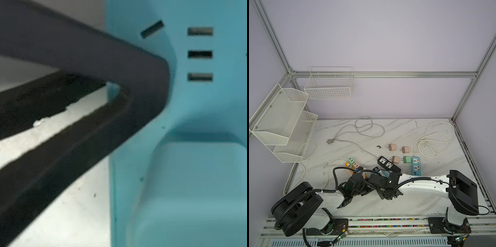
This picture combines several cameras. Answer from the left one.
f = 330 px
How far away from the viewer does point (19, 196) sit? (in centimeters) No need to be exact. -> 8cm
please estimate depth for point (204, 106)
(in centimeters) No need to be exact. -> 10cm
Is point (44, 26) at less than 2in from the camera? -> nope
